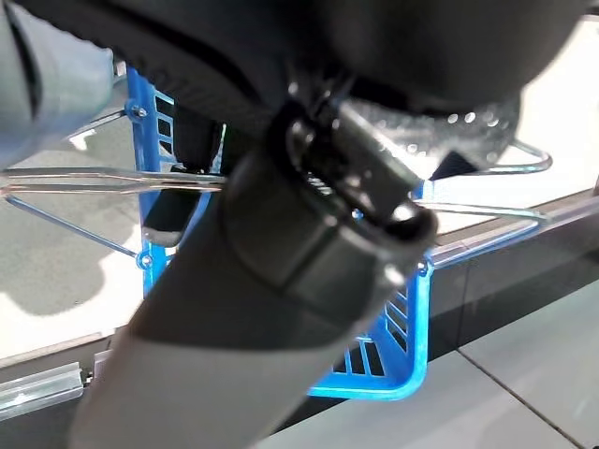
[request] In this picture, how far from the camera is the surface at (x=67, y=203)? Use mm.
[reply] 456 millimetres or so.
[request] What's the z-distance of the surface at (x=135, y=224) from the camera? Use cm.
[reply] I'd estimate 50.3 centimetres.
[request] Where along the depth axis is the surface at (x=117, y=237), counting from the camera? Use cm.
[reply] Looks like 50.2 centimetres.
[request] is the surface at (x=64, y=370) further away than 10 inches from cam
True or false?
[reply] True.
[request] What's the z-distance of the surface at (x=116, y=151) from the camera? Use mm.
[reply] About 459 millimetres.
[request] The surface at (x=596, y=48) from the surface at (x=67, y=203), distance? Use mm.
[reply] 1381 millimetres
